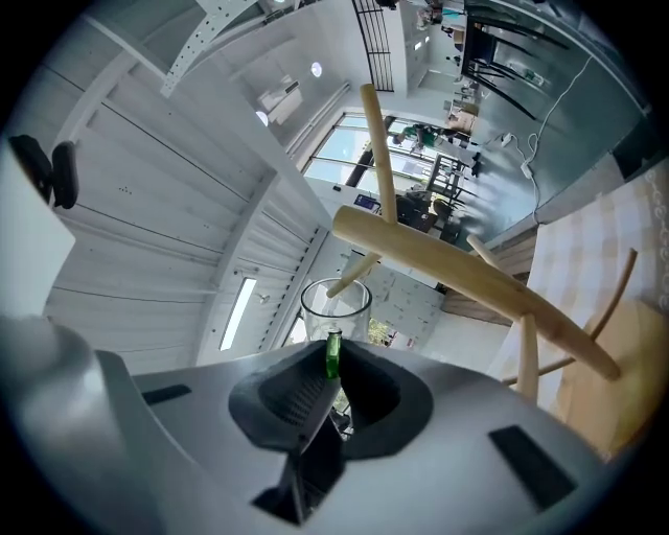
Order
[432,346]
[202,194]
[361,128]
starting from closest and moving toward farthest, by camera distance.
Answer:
[202,194], [432,346], [361,128]

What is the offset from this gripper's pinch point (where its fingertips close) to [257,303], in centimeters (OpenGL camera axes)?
(-140.8, -68.5, -266.8)

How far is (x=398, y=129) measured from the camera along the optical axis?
3863 mm

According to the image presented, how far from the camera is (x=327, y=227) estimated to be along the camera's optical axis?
339.8 cm

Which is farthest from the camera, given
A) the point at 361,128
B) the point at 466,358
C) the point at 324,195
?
the point at 361,128

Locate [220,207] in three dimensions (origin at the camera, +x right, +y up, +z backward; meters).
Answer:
(-1.259, 0.640, -1.493)

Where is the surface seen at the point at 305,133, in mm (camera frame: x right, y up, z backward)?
(-869, 4251, -4206)

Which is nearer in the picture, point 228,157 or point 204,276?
point 228,157

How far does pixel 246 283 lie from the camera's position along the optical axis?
1.829m

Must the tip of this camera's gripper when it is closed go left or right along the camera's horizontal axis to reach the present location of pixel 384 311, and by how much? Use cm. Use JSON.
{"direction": "right", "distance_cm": 85.8}

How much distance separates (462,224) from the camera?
207.0cm

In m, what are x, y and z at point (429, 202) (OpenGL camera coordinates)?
(1.905, 1.234, -2.722)

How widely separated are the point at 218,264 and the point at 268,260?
2.965 feet

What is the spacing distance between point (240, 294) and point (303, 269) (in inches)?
68.59

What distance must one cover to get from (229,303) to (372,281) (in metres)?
2.344

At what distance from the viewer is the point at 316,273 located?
11.426ft

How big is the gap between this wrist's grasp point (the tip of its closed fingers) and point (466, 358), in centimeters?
185.3

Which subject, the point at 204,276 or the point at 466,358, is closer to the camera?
the point at 466,358

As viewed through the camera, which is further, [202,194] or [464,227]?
[464,227]

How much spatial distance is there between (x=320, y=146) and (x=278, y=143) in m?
4.105

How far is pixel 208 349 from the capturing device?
2022mm

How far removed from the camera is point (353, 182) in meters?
3.939

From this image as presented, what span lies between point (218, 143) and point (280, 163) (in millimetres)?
736

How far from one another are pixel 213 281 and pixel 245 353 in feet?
7.226

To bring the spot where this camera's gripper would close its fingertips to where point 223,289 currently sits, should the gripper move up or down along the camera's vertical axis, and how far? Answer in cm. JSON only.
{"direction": "down", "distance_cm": 26.5}

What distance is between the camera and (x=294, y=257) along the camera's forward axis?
3.213m

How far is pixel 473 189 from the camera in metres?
1.970
